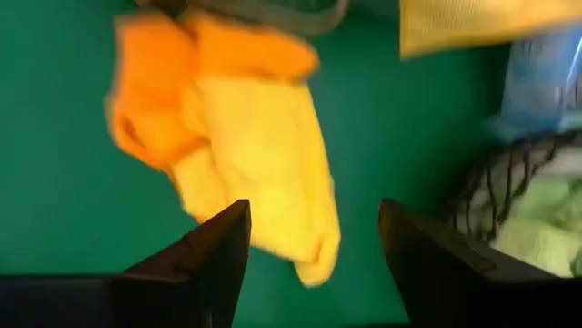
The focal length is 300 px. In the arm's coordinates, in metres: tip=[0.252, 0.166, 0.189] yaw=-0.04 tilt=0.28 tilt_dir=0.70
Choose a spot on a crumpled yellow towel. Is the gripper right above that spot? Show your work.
Crumpled yellow towel: at (264, 156)
Spot straight below the gripper: (264, 155)
Offset right in the image ≈ -0.001 m
Offset up in the image ≈ -0.001 m
Image right, in the arm's axes = (cos(yaw), sin(yaw)) = (cos(-0.04), sin(-0.04)) = (0.999, -0.040)
Image up, in the arm's axes = (-sin(yaw), cos(yaw)) = (0.040, 0.999)
Move = offset right × image right + offset up × image up = -0.001 × (0.999, -0.040) + (-0.001) × (0.040, 0.999) = (-0.001, -0.001) m
Goal = tip + move = (0.252, 0.166) + (-0.001, -0.001) = (0.251, 0.165) m
Length of the move = √((-0.001)² + (-0.001)²) = 0.001 m
Lined up (within 0.02 m)? 0.001 < 0.02, so yes
